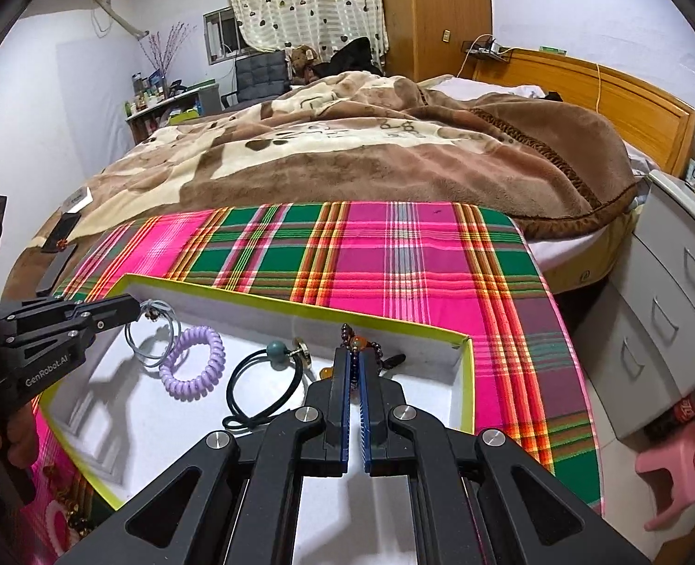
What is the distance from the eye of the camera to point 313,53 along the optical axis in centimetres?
173.2

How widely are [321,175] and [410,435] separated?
1.692ft

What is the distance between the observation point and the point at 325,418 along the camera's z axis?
0.079 metres

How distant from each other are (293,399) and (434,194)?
0.377m

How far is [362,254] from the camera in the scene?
0.800ft

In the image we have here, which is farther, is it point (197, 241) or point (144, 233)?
point (144, 233)

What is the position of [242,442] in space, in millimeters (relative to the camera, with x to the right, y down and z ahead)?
(-31, 46, 69)

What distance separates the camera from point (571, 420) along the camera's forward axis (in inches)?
4.71

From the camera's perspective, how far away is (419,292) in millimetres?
208

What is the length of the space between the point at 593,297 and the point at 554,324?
640 mm

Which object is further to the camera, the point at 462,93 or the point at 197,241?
the point at 462,93

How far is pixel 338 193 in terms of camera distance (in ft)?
1.548

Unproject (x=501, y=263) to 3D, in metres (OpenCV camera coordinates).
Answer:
(0.135, -0.017, 0.224)

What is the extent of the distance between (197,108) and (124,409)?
2381 mm

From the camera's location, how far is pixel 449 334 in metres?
0.142

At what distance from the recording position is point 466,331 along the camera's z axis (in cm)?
17.9

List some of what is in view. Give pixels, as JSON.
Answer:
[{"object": "dark beaded bracelet", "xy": [353, 341]}]

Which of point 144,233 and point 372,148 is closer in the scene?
point 144,233
